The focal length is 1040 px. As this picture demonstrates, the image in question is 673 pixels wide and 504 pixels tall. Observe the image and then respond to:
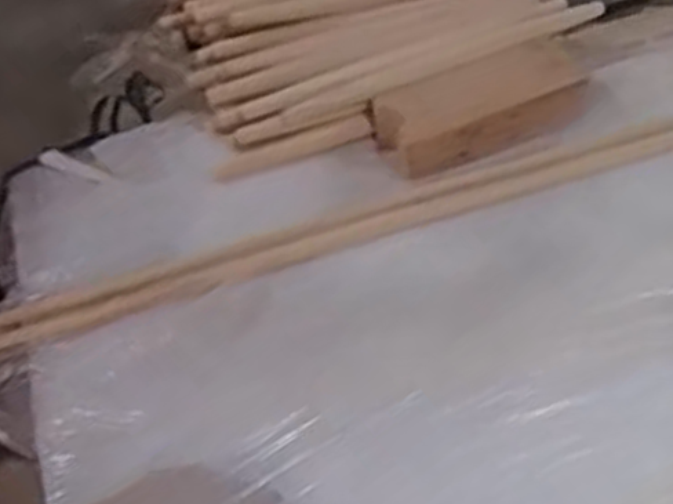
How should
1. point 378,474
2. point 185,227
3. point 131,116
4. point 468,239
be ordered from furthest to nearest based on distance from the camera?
point 131,116 > point 185,227 > point 468,239 > point 378,474

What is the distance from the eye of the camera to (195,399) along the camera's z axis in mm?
895

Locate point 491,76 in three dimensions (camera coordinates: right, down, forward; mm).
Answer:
(158, -178, 1067)

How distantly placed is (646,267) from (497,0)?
373mm

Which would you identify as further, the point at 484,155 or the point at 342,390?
the point at 484,155

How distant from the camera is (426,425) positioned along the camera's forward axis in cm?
85.1

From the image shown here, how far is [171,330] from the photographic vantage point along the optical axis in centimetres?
93.9

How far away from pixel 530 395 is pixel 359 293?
0.19 meters

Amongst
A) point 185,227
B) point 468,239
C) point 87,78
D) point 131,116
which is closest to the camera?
point 468,239

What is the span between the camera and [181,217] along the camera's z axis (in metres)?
1.07

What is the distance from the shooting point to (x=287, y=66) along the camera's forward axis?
1.10m

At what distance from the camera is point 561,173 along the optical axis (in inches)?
40.33

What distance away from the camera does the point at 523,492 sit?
0.80 m

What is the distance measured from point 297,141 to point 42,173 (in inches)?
10.29

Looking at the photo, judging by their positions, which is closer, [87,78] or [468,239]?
[468,239]

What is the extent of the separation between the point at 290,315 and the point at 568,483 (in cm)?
29.2

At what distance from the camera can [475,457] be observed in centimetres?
82.8

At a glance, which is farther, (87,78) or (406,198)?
(87,78)

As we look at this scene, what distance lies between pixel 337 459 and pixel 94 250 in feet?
1.23

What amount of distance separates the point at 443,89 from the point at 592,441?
1.350 ft

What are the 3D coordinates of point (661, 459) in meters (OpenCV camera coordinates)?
(0.256, 0.163, 0.801)

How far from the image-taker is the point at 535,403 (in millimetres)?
854

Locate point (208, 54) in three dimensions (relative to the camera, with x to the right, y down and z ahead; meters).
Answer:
(-0.137, -0.213, 1.161)
